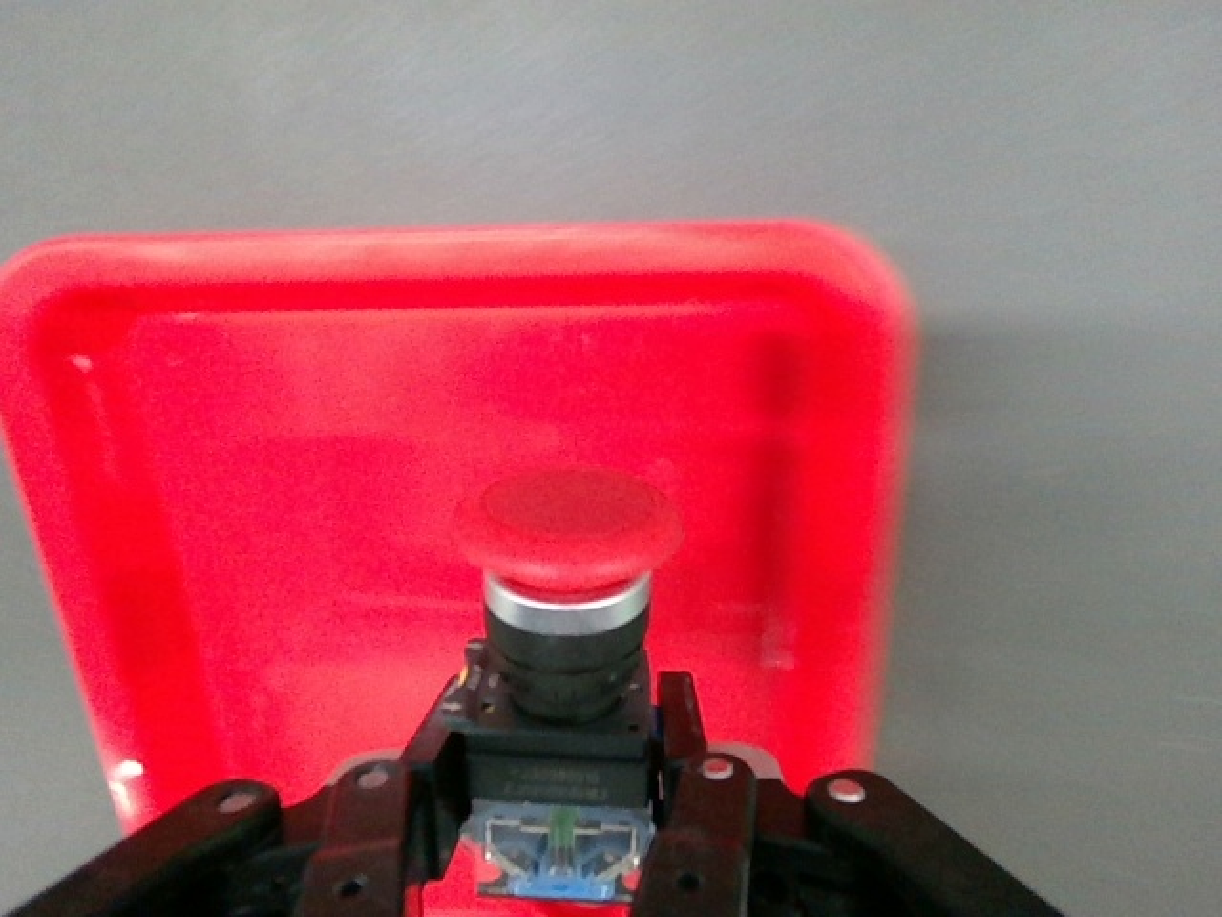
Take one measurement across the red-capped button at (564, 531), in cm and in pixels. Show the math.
Actual size ≈ 4.2 cm
Edge pixels: (457, 531), (680, 531)
Apparent size = 680 - 457 = 223 px
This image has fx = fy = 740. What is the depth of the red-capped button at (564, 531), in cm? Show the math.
Distance from the camera = focal length · actual size / apparent size = 740 · 4.2 / 223 = 13.9 cm
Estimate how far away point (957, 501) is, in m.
0.251
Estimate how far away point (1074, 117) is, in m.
0.211
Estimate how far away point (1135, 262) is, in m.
0.224
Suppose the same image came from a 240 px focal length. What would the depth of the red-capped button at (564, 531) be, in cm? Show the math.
Distance from the camera = focal length · actual size / apparent size = 240 · 4.2 / 223 = 4.5 cm
